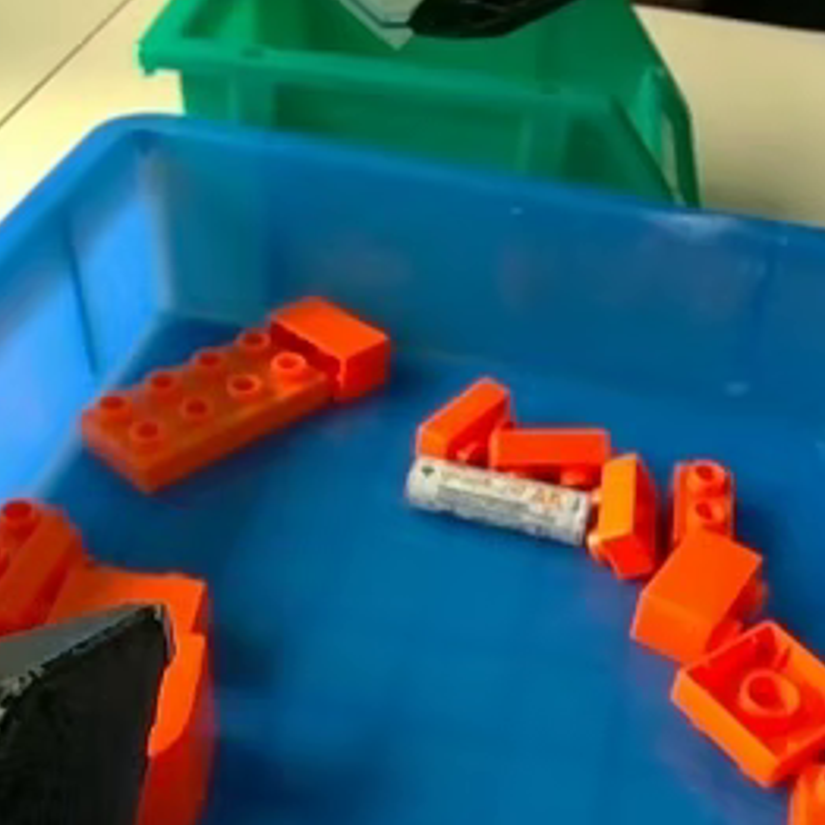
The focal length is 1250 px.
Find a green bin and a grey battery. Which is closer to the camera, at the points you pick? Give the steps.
Green bin: pixel (565, 99), depth ~ 33.9 cm
Grey battery: pixel (467, 492), depth ~ 30.1 cm
Comparison: 30.1 < 33.9
Answer: grey battery
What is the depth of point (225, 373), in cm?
32.9
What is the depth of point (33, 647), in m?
0.082
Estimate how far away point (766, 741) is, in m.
0.260
